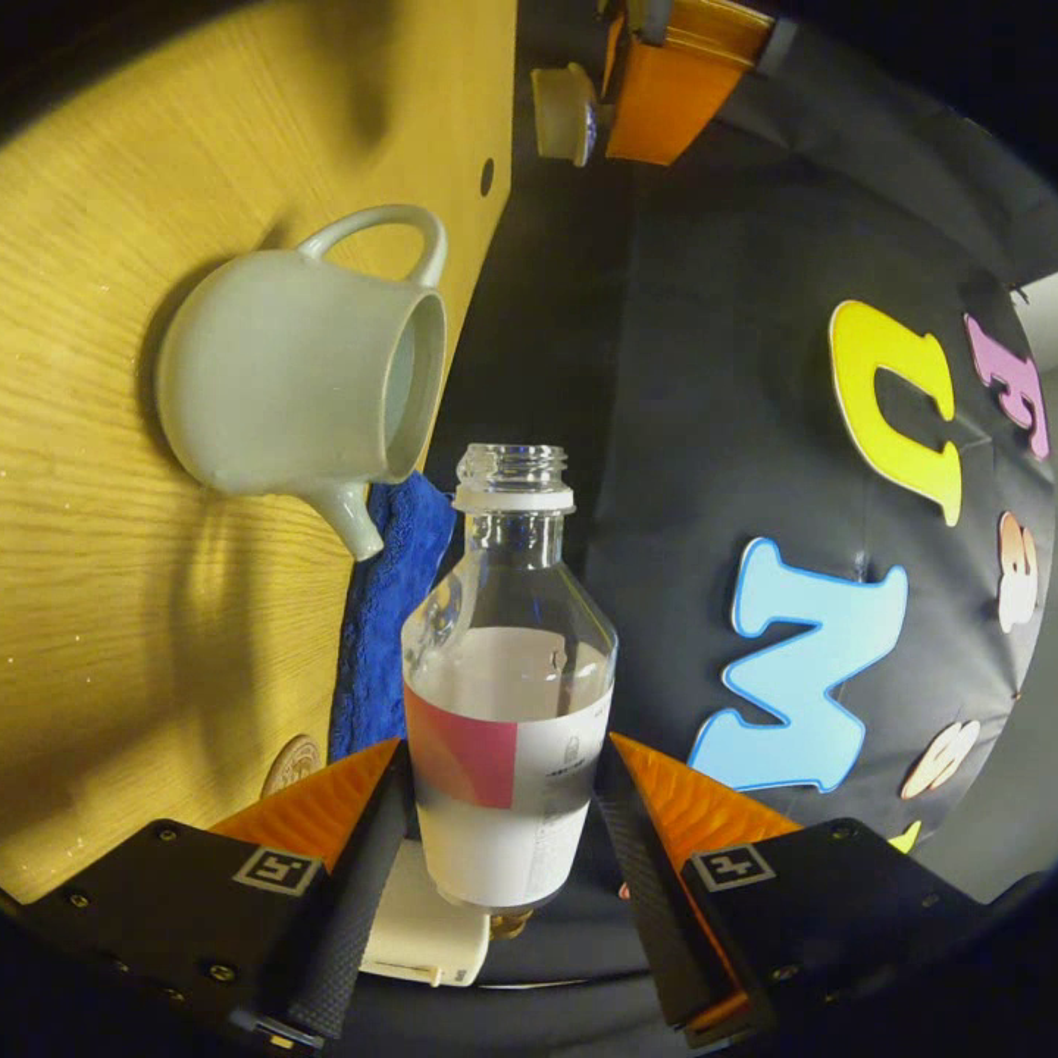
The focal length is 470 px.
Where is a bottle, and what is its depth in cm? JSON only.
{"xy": [507, 637], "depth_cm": 10.2}
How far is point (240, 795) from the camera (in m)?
0.18
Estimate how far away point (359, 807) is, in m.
0.09
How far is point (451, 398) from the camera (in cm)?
45.6
